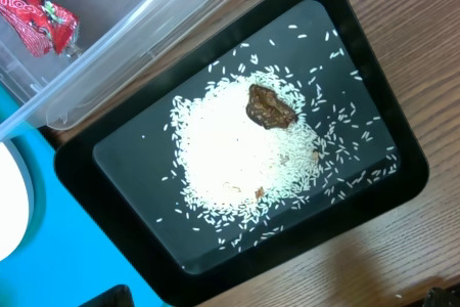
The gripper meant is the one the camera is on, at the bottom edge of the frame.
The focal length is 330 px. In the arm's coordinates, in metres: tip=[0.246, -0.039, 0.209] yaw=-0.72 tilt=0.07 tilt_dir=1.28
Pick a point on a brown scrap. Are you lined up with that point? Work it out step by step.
Brown scrap: at (269, 112)
Where the gripper would land: (285, 137)
Gap right in the picture ≈ -0.013 m
Gap up in the picture ≈ 0.023 m
Picture right, in the arm's axes = (cos(yaw), sin(yaw)) = (cos(-0.72), sin(-0.72)) = (0.752, -0.659)
Picture up, in the arm's axes = (-sin(yaw), cos(yaw)) = (0.659, 0.752)
Move = gap right · picture right + gap up · picture up = -0.013 · (0.752, -0.659) + 0.023 · (0.659, 0.752) = (0.005, 0.026) m
New position = tip + move = (0.246, -0.039) + (0.005, 0.026) = (0.251, -0.013) m
Distance to move = √(0.005² + 0.026²) = 0.026 m
Lined up (within 0.02 m)? 0.026 ≥ 0.02, so no
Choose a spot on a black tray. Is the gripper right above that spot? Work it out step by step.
Black tray: at (111, 169)
Where the gripper would land: (285, 137)
Gap right in the picture ≈ -0.167 m
Gap up in the picture ≈ -0.034 m
Picture right, in the arm's axes = (cos(yaw), sin(yaw)) = (cos(-0.72), sin(-0.72)) = (0.752, -0.659)
Picture up, in the arm's axes = (-sin(yaw), cos(yaw)) = (0.659, 0.752)
Move = gap right · picture right + gap up · picture up = -0.167 · (0.752, -0.659) + (-0.034) · (0.659, 0.752) = (-0.148, 0.084) m
New position = tip + move = (0.246, -0.039) + (-0.148, 0.084) = (0.098, 0.045) m
Distance to move = √((-0.148)² + 0.084²) = 0.170 m
Lined up (within 0.02 m)? 0.170 ≥ 0.02, so no
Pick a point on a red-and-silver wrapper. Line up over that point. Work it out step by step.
Red-and-silver wrapper: at (44, 24)
Where the gripper would land: (285, 137)
Gap right in the picture ≈ -0.168 m
Gap up in the picture ≈ 0.088 m
Picture right, in the arm's axes = (cos(yaw), sin(yaw)) = (cos(-0.72), sin(-0.72)) = (0.752, -0.659)
Picture up, in the arm's axes = (-sin(yaw), cos(yaw)) = (0.659, 0.752)
Move = gap right · picture right + gap up · picture up = -0.168 · (0.752, -0.659) + 0.088 · (0.659, 0.752) = (-0.068, 0.177) m
New position = tip + move = (0.246, -0.039) + (-0.068, 0.177) = (0.178, 0.138) m
Distance to move = √((-0.068)² + 0.177²) = 0.190 m
Lined up already (within 0.02 m)? 0.190 ≥ 0.02, so no
